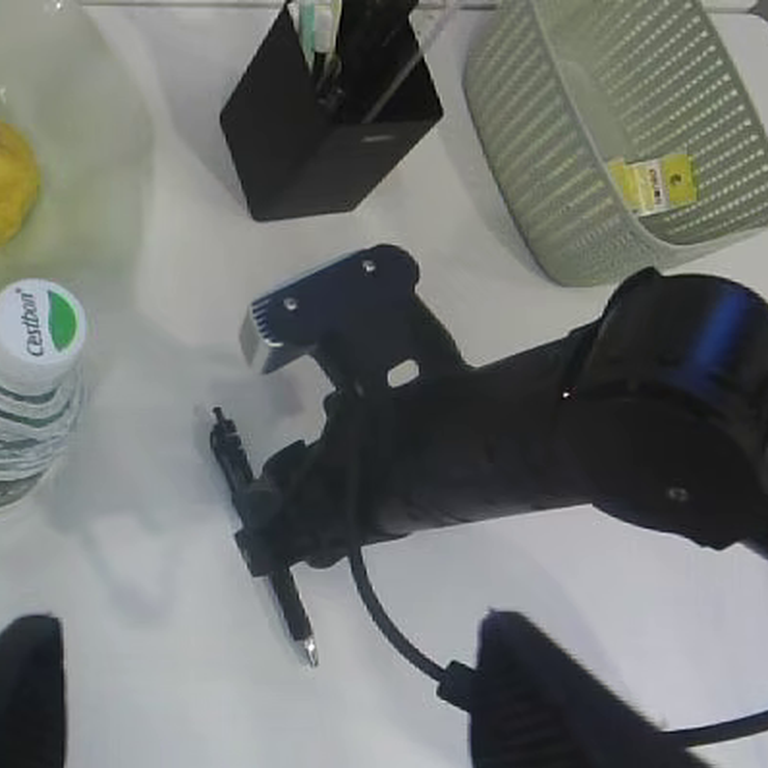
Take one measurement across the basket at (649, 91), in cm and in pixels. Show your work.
Actual size ≈ 17.3 cm
Opposite edges: (495, 171), (736, 74)
Size in pixels = sqrt((736 - 495)^2 + (171 - 74)^2) = 260 px
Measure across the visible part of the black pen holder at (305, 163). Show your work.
Actual size ≈ 10.0 cm
Opposite edges: (239, 81), (391, 169)
Size in pixels = sqrt((391 - 239)^2 + (169 - 81)^2) = 176 px
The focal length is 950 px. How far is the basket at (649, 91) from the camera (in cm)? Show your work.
Distance = focal length * actual size / size in pixels = 950 * 17.3 / 260 = 63.2 cm
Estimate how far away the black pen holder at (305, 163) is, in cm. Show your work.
Distance = focal length * actual size / size in pixels = 950 * 10.0 / 176 = 54.0 cm
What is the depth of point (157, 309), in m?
0.53
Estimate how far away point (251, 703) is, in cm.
48.5
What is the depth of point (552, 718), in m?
0.09
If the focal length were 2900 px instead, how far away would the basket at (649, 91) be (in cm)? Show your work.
Distance = focal length * actual size / size in pixels = 2900 * 17.3 / 260 = 193.0 cm
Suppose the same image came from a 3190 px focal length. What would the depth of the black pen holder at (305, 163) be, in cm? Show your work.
Distance = focal length * actual size / size in pixels = 3190 * 10.0 / 176 = 181.2 cm
